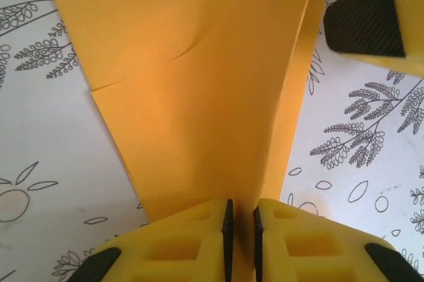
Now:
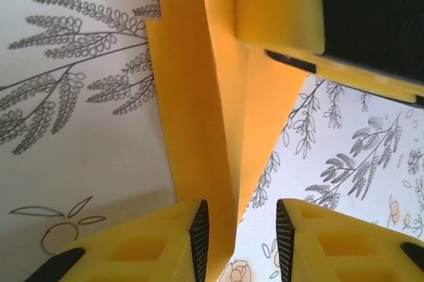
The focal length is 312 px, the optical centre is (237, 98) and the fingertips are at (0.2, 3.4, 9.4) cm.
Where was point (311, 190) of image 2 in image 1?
[333, 131]
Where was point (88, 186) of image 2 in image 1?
[32, 151]
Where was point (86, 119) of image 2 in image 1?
[18, 87]
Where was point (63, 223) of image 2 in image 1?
[11, 190]
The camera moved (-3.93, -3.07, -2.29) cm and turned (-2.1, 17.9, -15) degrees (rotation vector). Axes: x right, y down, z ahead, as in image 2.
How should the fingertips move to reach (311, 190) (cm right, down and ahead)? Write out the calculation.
Match in image 1: (333, 131)
Lens distortion: small
Without the rotation = (333, 131) rotated by (2.1, -17.9, 15) degrees = (224, 129)
Disparity in x = 224 - 311 = -87 px
Pixels from centre = 224 - 237 = -13 px
Depth = (focal length * move right - pixels from centre * move ahead) / disparity = (312 * (-3.93) - (-13) * (-2.29)) / (-87) = (-1226.16 - 29.77) / (-87) = -1255.93 / (-87) = 14.4 cm
Right of the camera = (x - centre x) * depth / focal length = (311 - 237) * 14.4 / 312 = 3.4 cm
Down from the camera = (y - centre y) * depth / focal length = (190 - 98) * 14.4 / 312 = 4.2 cm
From the fingertips = (right, down, depth) - fingertips = (3.4, 4.2, 14.4) - (0.2, 3.4, 9.4) = (3.2, 0.8, 5.0) cm
Between the fingers? no
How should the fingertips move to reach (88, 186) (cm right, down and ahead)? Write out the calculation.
Match in image 1: (32, 151)
Lens distortion: small
Without the rotation = (32, 151) rotated by (2.1, -17.9, 15) degrees = (-158, 67)
Disparity in x = -158 - 88 = -246 px
Pixels from centre = -158 - 237 = -395 px
Depth = (focal length * move right - pixels from centre * move ahead) / disparity = (312 * (-3.93) - (-395) * (-2.29)) / (-246) = (-1226.16 - 904.55) / (-246) = -2130.71 / (-246) = 8.7 cm
Right of the camera = (x - centre x) * depth / focal length = (88 - 237) * 8.7 / 312 = -4.2 cm
Down from the camera = (y - centre y) * depth / focal length = (186 - 98) * 8.7 / 312 = 2.5 cm
From the fingertips = (right, down, depth) - fingertips = (-4.2, 2.5, 8.7) - (0.2, 3.4, 9.4) = (-4.4, -0.9, -0.7) cm
Between the fingers? maybe
